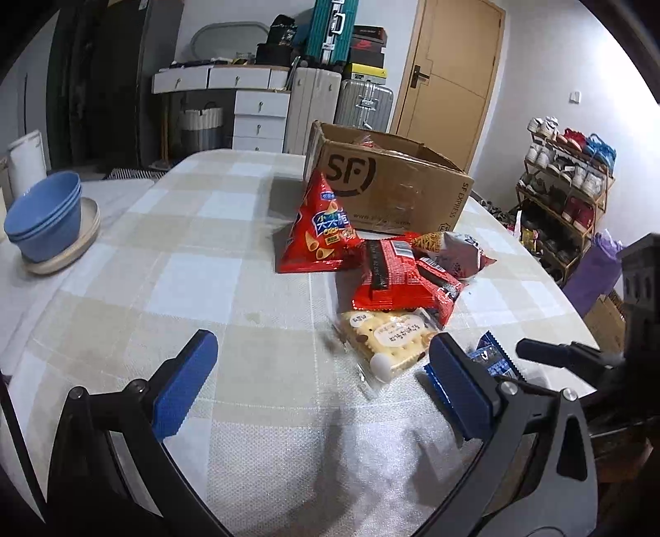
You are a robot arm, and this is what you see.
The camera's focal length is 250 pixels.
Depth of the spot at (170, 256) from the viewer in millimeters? 234
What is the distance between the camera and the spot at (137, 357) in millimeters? 137
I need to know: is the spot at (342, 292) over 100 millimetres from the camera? Yes.
